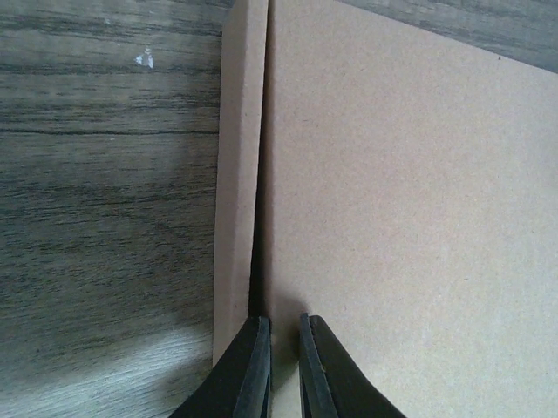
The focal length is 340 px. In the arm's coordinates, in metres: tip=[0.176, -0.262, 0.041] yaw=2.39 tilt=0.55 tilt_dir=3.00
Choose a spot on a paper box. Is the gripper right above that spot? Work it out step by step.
Paper box: at (399, 143)
Where the gripper would land: (284, 336)
Offset right in the image ≈ 0.041 m
Offset up in the image ≈ 0.054 m
Image right, in the arm's axes = (cos(yaw), sin(yaw)) = (cos(2.39), sin(2.39)) = (-0.731, 0.683)
Image up, in the arm's axes = (-sin(yaw), cos(yaw)) = (-0.683, -0.731)
Move = offset right × image right + offset up × image up = 0.041 × (-0.731, 0.683) + 0.054 × (-0.683, -0.731) = (-0.067, -0.011) m
New position = tip + move = (0.176, -0.262) + (-0.067, -0.011) = (0.109, -0.273) m
Length of the move = √((-0.067)² + (-0.011)²) = 0.068 m
Lined up (within 0.02 m)? 0.068 ≥ 0.02, so no
